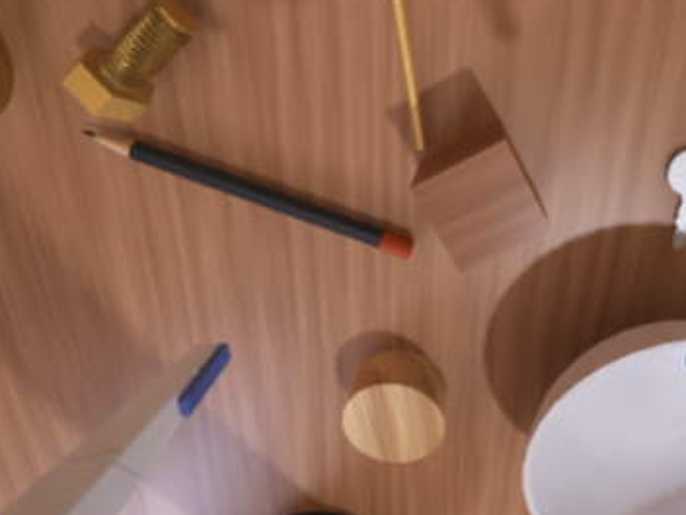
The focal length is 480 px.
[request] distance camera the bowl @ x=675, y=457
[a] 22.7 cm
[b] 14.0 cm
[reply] [a]
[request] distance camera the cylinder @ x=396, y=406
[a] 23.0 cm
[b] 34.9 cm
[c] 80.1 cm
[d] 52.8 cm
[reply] [a]
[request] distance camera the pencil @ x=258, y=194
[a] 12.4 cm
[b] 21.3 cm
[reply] [b]
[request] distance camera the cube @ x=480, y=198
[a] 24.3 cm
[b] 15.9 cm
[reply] [b]
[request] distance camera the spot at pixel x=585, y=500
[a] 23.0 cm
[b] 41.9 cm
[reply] [a]
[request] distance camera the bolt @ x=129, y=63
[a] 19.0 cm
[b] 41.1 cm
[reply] [a]
